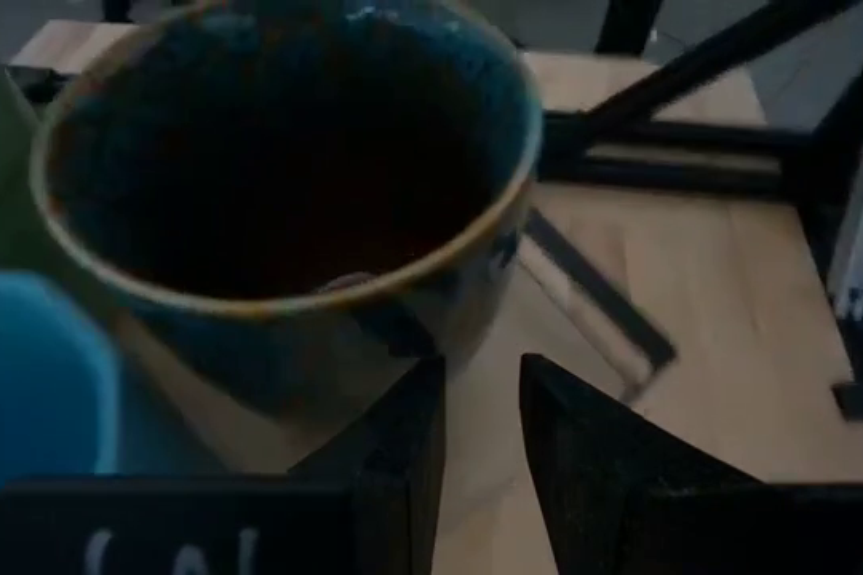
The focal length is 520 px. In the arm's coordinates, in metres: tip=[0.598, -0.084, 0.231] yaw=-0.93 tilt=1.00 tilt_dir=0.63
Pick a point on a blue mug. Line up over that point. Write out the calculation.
Blue mug: pixel (43, 408)
Going straight down, the gripper lands at: (454, 572)
Offset right in the image: about -0.112 m
Offset up in the image: about 0.005 m
Image right, in the arm's axes = (cos(yaw), sin(yaw)) = (cos(-0.93), sin(-0.93)) = (0.598, -0.802)
Image up, in the arm's axes = (-sin(yaw), cos(yaw)) = (0.802, 0.598)
Move = offset right * image right + offset up * image up = -0.112 * (0.598, -0.802) + 0.005 * (0.802, 0.598) = (-0.063, 0.093) m
New position = tip + move = (0.598, -0.084) + (-0.063, 0.093) = (0.535, 0.009) m
Length of the move = sqrt((-0.063)^2 + 0.093^2) = 0.112 m
Lined up before moving (within 0.02 m)? 0.112 >= 0.02, so no
